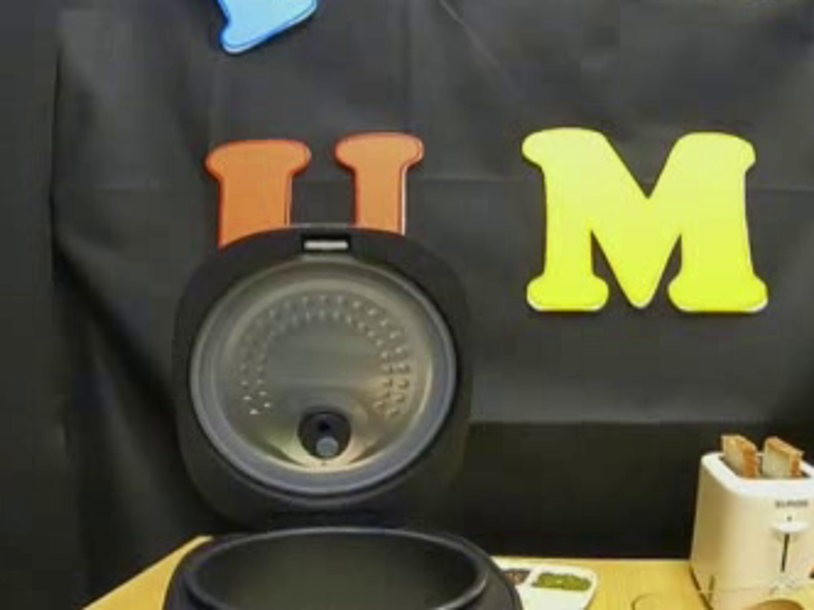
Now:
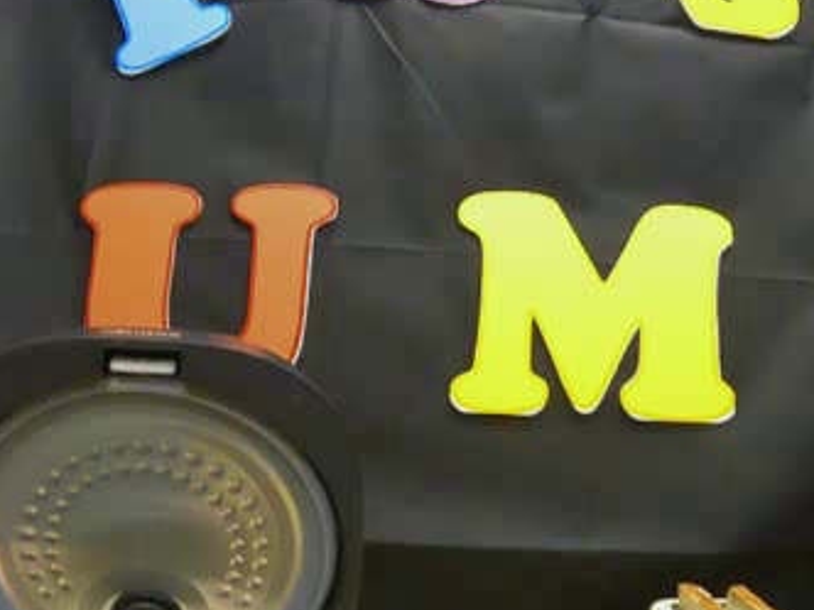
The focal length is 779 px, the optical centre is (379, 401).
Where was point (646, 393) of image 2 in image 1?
[690, 288]
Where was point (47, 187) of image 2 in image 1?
[175, 149]
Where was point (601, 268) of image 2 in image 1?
[645, 188]
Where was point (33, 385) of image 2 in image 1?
[241, 267]
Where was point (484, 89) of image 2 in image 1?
[533, 46]
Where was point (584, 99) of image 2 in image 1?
[619, 50]
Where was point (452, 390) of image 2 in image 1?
[528, 292]
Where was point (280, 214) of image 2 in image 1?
[375, 158]
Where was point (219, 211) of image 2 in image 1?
[324, 159]
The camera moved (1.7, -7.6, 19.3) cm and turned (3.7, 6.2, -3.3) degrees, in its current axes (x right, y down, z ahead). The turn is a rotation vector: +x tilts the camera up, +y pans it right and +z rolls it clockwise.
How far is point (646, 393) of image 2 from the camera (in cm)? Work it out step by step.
Same point in image 1: (690, 288)
Lens distortion: too large to triangulate
Depth by eye: about 86.6 cm
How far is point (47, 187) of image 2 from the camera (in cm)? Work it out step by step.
Same point in image 1: (175, 149)
Lens distortion: too large to triangulate
Depth by eye: about 87.7 cm
